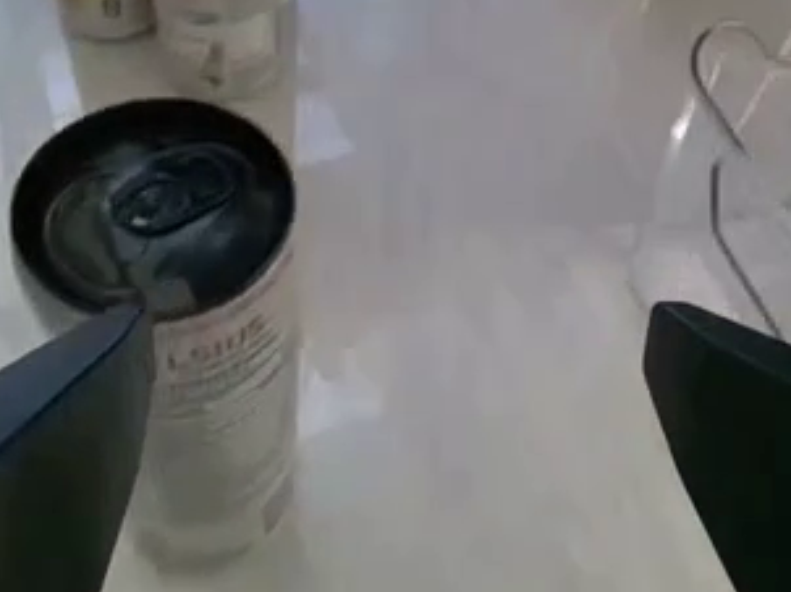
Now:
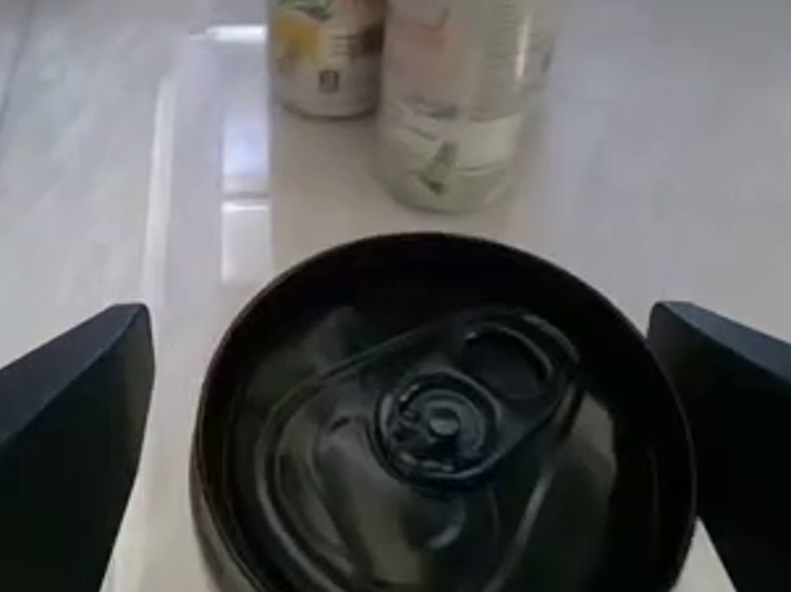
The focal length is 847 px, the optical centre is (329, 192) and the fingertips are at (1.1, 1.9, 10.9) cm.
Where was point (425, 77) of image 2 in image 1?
out of view
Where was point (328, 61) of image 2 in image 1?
out of view
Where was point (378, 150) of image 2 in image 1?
[165, 59]
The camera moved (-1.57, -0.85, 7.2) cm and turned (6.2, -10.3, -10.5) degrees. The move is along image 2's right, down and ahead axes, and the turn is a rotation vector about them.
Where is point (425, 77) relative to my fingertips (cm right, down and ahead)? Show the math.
Same point in image 1: out of view, so can't triangulate
Depth by eye ≈ 28.8 cm
Right of the camera = (x − centre x) × depth ÷ focal length = (425 − 329) × 28.8 ÷ 847 = 3.3 cm
Down from the camera = (y − centre y) × depth ÷ focal length = (77 − 192) × 28.8 ÷ 847 = -3.9 cm
From the fingertips = (right, down, depth) − fingertips = (3.3, -3.9, 28.8) − (1.1, 1.9, 10.9) = (2.2, -5.8, 17.9) cm
Would closing now pinch that exact spot? no
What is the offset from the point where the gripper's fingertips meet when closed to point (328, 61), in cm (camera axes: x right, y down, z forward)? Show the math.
Same point in image 1: out of view, so can't triangulate
Depth by eye ≈ 34.1 cm
Right of the camera = (x − centre x) × depth ÷ focal length = (328 − 329) × 34.1 ÷ 847 = 0.0 cm
Down from the camera = (y − centre y) × depth ÷ focal length = (61 − 192) × 34.1 ÷ 847 = -5.3 cm
From the fingertips = (right, down, depth) − fingertips = (0.0, -5.3, 34.1) − (1.1, 1.9, 10.9) = (-1.1, -7.2, 23.2) cm
Would closing now pinch that exact spot? no
